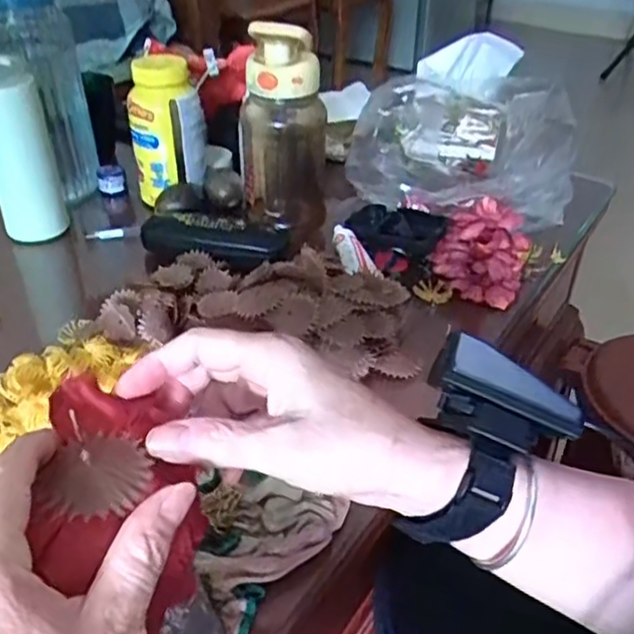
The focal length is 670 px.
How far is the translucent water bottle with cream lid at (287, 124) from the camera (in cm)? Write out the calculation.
Opposite edges: (287, 23), (279, 225)
Real size: about 21.1 cm
Size in pixels = sqrt((287 - 279)^2 + (225 - 23)^2) = 202 px
Distance = focal length * real size / size in pixels = 670 * 21.1 / 202 = 70.0 cm
